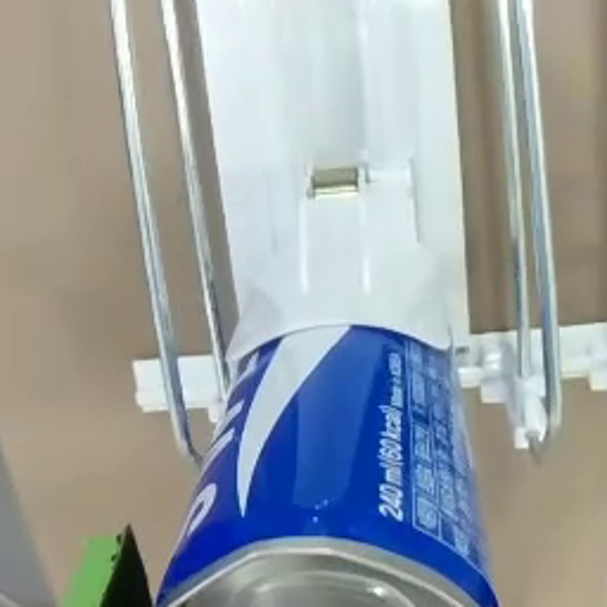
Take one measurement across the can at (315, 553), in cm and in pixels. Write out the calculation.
Actual span ≈ 4.4 cm
Opposite edges: (174, 553), (484, 553)
Apparent span = 484 - 174 = 310 px
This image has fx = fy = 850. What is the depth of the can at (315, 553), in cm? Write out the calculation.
Depth = focal length · actual span / apparent span = 850 · 4.4 / 310 = 12.1 cm
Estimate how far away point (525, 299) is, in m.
0.237
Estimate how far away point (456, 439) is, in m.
0.146
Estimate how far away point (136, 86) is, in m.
0.223
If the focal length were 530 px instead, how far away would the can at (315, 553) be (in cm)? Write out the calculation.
Depth = focal length · actual span / apparent span = 530 · 4.4 / 310 = 7.5 cm
